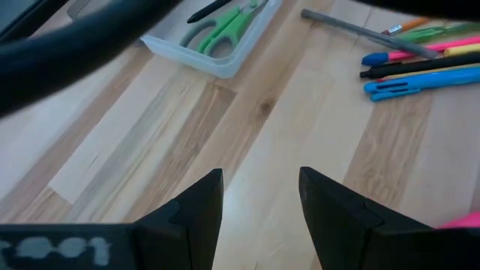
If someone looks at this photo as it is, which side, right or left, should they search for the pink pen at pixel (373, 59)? Right.
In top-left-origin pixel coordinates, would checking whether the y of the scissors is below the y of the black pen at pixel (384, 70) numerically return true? Yes.
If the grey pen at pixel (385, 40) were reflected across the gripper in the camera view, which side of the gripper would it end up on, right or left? Left.
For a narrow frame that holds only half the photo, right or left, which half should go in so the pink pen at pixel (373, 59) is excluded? Left.
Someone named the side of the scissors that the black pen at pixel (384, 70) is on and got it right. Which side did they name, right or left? Right.
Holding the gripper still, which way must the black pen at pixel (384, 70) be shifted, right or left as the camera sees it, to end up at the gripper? Left.
